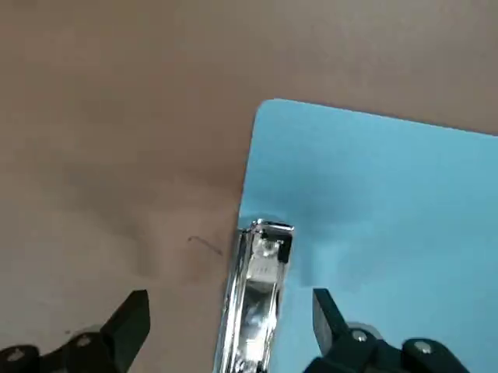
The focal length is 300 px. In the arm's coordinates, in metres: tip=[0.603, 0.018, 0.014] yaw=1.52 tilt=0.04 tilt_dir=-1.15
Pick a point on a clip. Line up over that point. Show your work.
Clip: at (261, 292)
Spot straight below the gripper: (234, 288)
Offset right in the picture ≈ 0.014 m
Offset up in the picture ≈ -0.001 m
Picture right, in the arm's axes = (cos(yaw), sin(yaw)) = (cos(1.52), sin(1.52)) = (0.051, 0.999)
Picture up, in the arm's axes = (-sin(yaw), cos(yaw)) = (-0.999, 0.051)
Move = offset right × picture right + offset up × picture up = 0.014 × (0.051, 0.999) + (-0.001) × (-0.999, 0.051) = (0.002, 0.014) m
New position = tip + move = (0.603, 0.018) + (0.002, 0.014) = (0.605, 0.032) m
Length of the move = √(0.002² + 0.014²) = 0.014 m
Lined up before the move (within 0.02 m)? 0.014 < 0.02, so yes
